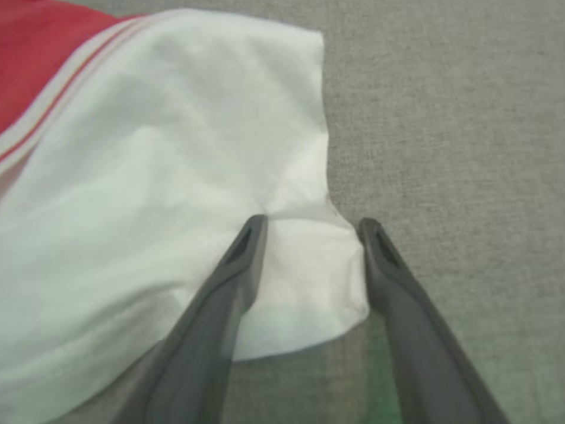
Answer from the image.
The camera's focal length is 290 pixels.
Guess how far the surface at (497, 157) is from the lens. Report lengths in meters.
roughly 0.096 meters
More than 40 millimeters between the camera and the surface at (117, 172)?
yes
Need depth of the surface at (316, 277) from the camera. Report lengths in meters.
roughly 0.089 meters
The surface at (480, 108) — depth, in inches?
roughly 4.1 inches
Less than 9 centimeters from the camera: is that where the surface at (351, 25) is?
no
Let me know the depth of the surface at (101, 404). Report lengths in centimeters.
roughly 8.9 centimeters
